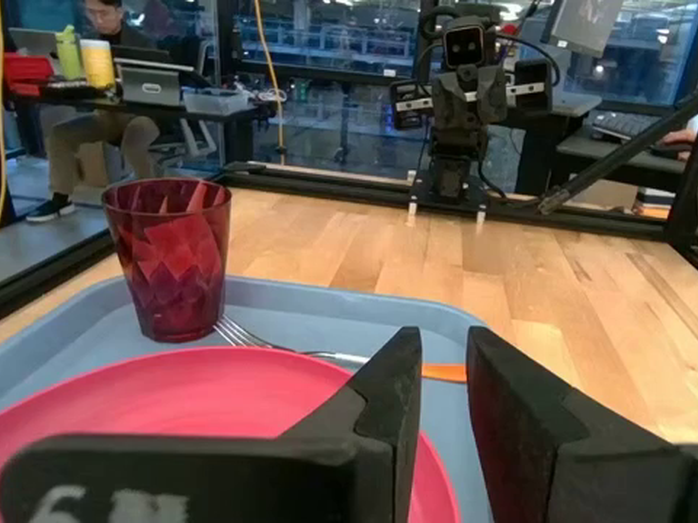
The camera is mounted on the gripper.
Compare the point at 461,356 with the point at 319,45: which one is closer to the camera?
The point at 461,356
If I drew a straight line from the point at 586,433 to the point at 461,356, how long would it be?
Roughly 33.5 cm
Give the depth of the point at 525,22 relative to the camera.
Roughly 101.4 cm
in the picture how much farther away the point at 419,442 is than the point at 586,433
Roughly 19.1 cm
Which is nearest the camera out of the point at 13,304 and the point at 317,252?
The point at 13,304
